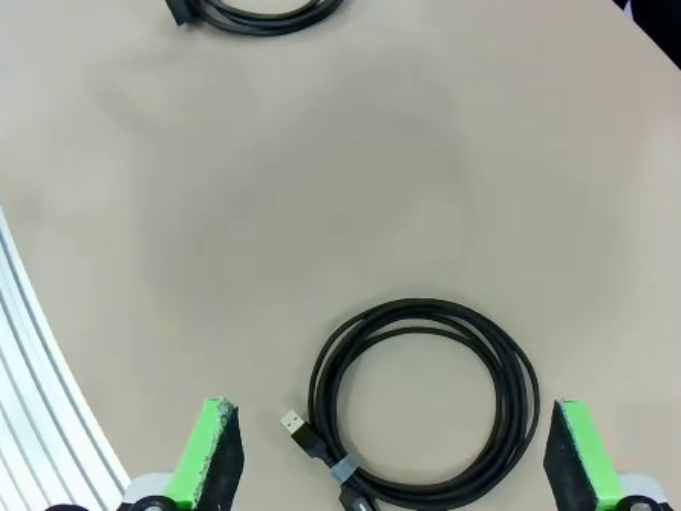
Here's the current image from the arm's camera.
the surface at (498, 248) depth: 40.4 cm
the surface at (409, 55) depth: 45.8 cm
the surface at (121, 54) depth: 47.4 cm
